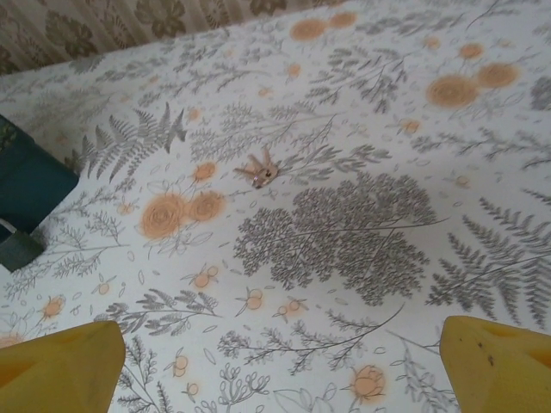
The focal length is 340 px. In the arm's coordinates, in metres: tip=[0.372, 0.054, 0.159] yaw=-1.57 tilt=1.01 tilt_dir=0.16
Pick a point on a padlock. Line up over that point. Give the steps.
Padlock: at (17, 246)
Spot straight below the gripper: (334, 376)
Offset right in the picture: about -0.270 m
Offset up in the picture: about 0.110 m
Picture right, in the arm's axes = (cos(yaw), sin(yaw)) = (cos(-1.57), sin(-1.57)) = (0.001, -1.000)
Picture up, in the arm's axes = (-sin(yaw), cos(yaw)) = (1.000, 0.001)
Move = offset right * picture right + offset up * picture up = -0.270 * (0.001, -1.000) + 0.110 * (1.000, 0.001) = (0.110, 0.270) m
Target = tip + move = (0.372, 0.054) + (0.110, 0.270) = (0.482, 0.324) m
Distance to move = sqrt(0.110^2 + 0.270^2) = 0.292 m
Lined up before the move (within 0.02 m)? 0.292 >= 0.02, so no
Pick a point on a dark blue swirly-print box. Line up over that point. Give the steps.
Dark blue swirly-print box: at (27, 180)
Spot straight below the gripper: (334, 376)
Offset right in the picture: about -0.261 m
Offset up in the picture: about 0.166 m
Picture right, in the arm's axes = (cos(yaw), sin(yaw)) = (cos(-1.57), sin(-1.57)) = (0.001, -1.000)
Picture up, in the arm's axes = (-sin(yaw), cos(yaw)) = (1.000, 0.001)
Move = offset right * picture right + offset up * picture up = -0.261 * (0.001, -1.000) + 0.166 * (1.000, 0.001) = (0.166, 0.261) m
Target = tip + move = (0.372, 0.054) + (0.166, 0.261) = (0.538, 0.315) m
Distance to move = sqrt(0.166^2 + 0.261^2) = 0.309 m
Lined up before the move (within 0.02 m)? 0.309 >= 0.02, so no
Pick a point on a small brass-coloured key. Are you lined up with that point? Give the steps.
Small brass-coloured key: at (260, 170)
Spot straight below the gripper: (334, 376)
Offset right in the picture: about -0.048 m
Offset up in the picture: about 0.167 m
Picture right, in the arm's axes = (cos(yaw), sin(yaw)) = (cos(-1.57), sin(-1.57)) = (0.001, -1.000)
Picture up, in the arm's axes = (-sin(yaw), cos(yaw)) = (1.000, 0.001)
Move = offset right * picture right + offset up * picture up = -0.048 * (0.001, -1.000) + 0.167 * (1.000, 0.001) = (0.167, 0.048) m
Target = tip + move = (0.372, 0.054) + (0.167, 0.048) = (0.539, 0.102) m
Distance to move = sqrt(0.167^2 + 0.048^2) = 0.174 m
Lined up (within 0.02 m)? 0.174 >= 0.02, so no
